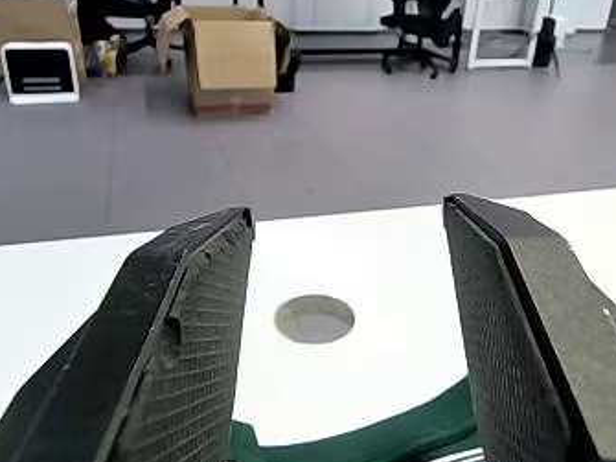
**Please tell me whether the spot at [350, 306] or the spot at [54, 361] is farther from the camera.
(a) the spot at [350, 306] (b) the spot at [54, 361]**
(a)

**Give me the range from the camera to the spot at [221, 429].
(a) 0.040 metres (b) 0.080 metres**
(b)

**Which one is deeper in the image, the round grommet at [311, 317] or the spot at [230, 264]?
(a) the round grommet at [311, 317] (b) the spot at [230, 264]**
(a)

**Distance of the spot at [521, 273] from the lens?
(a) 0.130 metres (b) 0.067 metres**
(b)

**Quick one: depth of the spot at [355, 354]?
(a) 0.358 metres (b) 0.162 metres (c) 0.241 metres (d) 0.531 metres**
(a)

